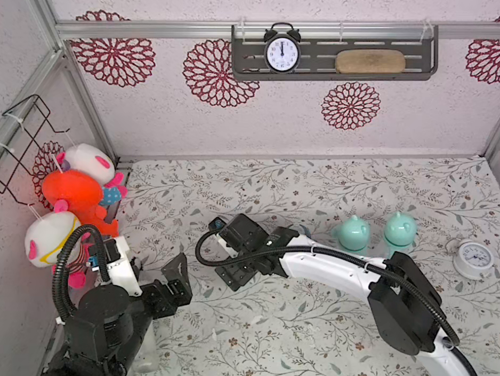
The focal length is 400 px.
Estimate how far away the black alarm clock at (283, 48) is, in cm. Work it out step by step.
Physical size ≈ 12.9 cm
Edge pixels: (283, 21), (283, 74)
Size in pixels = 74 - 21 = 53 px
Distance from the camera = focal length · physical size / size in pixels = 400 · 12.9 / 53 = 97.4 cm
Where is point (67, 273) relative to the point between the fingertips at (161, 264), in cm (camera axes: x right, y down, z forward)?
-8.4, -1.2, -14.1
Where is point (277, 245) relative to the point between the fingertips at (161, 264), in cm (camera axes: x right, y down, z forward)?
19.9, -3.1, 0.8
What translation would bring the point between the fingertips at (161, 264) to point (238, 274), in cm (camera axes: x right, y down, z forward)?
11.3, 4.8, 16.2
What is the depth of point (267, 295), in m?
0.953
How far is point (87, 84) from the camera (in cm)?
107.0
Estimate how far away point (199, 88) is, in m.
1.093
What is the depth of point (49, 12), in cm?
89.9
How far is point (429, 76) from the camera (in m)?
0.952
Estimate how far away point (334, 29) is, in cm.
93.5
